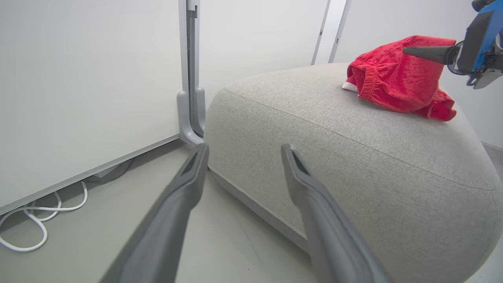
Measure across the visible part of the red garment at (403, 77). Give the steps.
Physical size ≈ 13.1 cm
Edge pixels: (399, 111), (408, 37)
Size in the image = √((408 − 399)² + (111 − 37)²) = 75 px
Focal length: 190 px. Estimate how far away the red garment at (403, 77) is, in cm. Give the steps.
Distance from the camera = focal length × physical size ÷ size in the image = 190 × 13.1 ÷ 75 = 33.2 cm
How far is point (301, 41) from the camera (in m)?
1.19
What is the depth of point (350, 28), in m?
1.23
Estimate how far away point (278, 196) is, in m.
0.38
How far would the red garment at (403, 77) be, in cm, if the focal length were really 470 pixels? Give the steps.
Distance from the camera = focal length × physical size ÷ size in the image = 470 × 13.1 ÷ 75 = 82.1 cm
